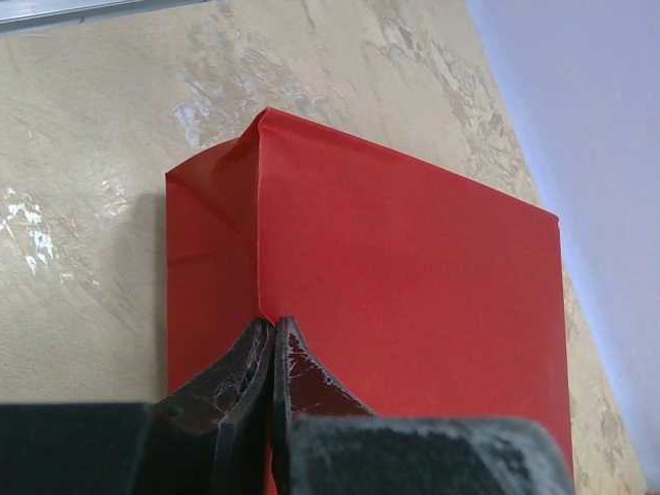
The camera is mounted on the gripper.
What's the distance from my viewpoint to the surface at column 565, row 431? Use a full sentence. The depth of the surface at column 565, row 431 is 26.9 centimetres.
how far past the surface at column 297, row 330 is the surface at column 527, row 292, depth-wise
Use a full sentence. The front-to-back separation from the surface at column 297, row 330 back to the surface at column 527, row 292 is 13.3 centimetres.
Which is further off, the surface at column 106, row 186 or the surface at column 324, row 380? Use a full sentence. Comparing the surface at column 324, row 380 and the surface at column 106, row 186, the more distant object is the surface at column 106, row 186.
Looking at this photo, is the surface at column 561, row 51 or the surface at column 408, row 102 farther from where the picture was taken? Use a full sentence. For the surface at column 561, row 51 versus the surface at column 408, row 102, the deeper object is the surface at column 561, row 51.
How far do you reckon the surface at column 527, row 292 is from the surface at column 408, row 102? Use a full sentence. Measured in 3D, the distance from the surface at column 527, row 292 to the surface at column 408, row 102 is 17.0 centimetres.
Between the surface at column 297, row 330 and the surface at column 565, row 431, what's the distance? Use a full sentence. The direct distance between the surface at column 297, row 330 and the surface at column 565, row 431 works out to 22.0 centimetres.
